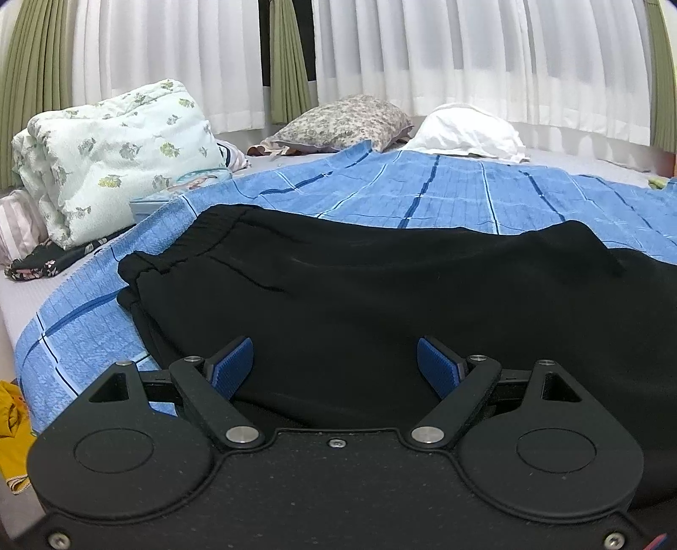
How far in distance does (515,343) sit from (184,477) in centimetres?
15.7

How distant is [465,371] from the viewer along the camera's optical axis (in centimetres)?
10.2

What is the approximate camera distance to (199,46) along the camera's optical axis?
1.137m

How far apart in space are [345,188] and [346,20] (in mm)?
1569

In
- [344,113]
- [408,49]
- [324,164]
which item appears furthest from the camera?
[408,49]

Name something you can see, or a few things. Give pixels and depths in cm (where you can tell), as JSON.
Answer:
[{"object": "yellow cloth", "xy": [13, 431]}, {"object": "blue striped blanket", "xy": [423, 195], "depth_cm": 44.9}, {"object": "white pillow", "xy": [470, 131], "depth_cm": 96.4}, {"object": "folded floral quilt", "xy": [114, 156], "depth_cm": 44.3}, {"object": "patterned pillow", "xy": [347, 123], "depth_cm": 108.8}]

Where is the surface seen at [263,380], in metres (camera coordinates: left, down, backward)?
(0.035, 0.055, -0.140)

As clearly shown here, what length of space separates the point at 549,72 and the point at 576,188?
124.7 centimetres

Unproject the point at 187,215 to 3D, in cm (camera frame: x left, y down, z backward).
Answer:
(17.5, -5.7, -33.8)

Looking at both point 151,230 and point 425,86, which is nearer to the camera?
point 151,230

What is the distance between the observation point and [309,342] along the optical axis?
16.2 cm

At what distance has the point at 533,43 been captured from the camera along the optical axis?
1078mm

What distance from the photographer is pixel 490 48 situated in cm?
120.3

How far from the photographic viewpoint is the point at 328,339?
6.40 inches

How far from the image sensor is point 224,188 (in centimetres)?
41.5

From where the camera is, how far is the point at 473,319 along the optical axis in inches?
6.43

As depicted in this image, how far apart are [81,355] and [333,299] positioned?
177 mm
